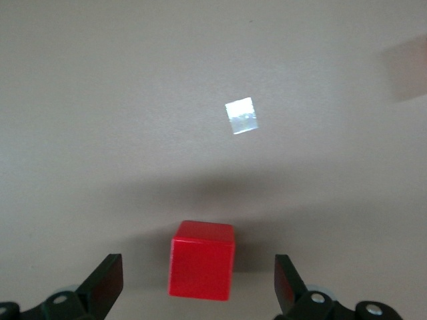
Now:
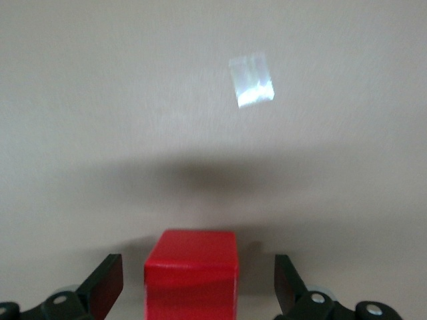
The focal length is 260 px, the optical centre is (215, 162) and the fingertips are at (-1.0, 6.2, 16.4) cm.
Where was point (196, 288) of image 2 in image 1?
[206, 257]
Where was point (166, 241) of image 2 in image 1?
[184, 227]
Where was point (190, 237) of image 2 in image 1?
[202, 226]
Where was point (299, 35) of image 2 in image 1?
[275, 84]
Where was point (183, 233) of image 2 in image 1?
[197, 223]
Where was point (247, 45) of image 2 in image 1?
[238, 92]
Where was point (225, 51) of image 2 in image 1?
[222, 97]
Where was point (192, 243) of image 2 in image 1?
[203, 229]
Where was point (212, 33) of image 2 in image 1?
[213, 85]
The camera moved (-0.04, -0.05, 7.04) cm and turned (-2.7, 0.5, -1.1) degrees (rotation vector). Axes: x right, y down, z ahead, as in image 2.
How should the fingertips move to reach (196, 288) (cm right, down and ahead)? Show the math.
Match in image 1: (206, 257)
Lens distortion: small
Without the rotation = (206, 257) rotated by (2.7, -0.5, 1.1) degrees = (202, 243)
Parallax in y = 243 - 288 = -45 px
Pixels from centre = 243 - 162 = 81 px
Depth = (focal length × move down - pixels from centre × move ahead) / parallax = (260 × (-0.05) - 81 × 7.04) / (-45) = (-13 - 570.24) / (-45) = -583.24 / (-45) = 13.0 cm
Right of the camera = (x - centre x) × depth / focal length = (196 - 215) × 13.0 / 260 = -0.9 cm
Down from the camera = (y - centre y) × depth / focal length = (288 - 162) × 13.0 / 260 = 6.3 cm
From the fingertips = (right, down, depth) - fingertips = (-0.9, 6.3, 13.0) - (-1.0, 6.2, 16.4) = (0.1, 0.1, -3.4) cm
Between the fingers? maybe
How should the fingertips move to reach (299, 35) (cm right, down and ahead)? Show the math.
Match in image 1: (275, 84)
Lens distortion: small
Without the rotation = (275, 84) rotated by (2.7, -0.5, 1.1) degrees = (275, 72)
Parallax in y = 72 - 35 = 37 px
Pixels from centre = 72 - 162 = -90 px
Depth = (focal length × move down - pixels from centre × move ahead) / parallax = (260 × (-0.05) - (-90) × 7.04) / 37 = (-13 - (-633.6)) / 37 = 620.6 / 37 = 16.8 cm
Right of the camera ≈ 5.5 cm
Down from the camera ≈ -8.4 cm
From the fingertips = (right, down, depth) - fingertips = (5.5, -8.4, 16.8) - (-1.0, 6.2, 16.4) = (6.5, -14.6, 0.4) cm
Between the fingers? no
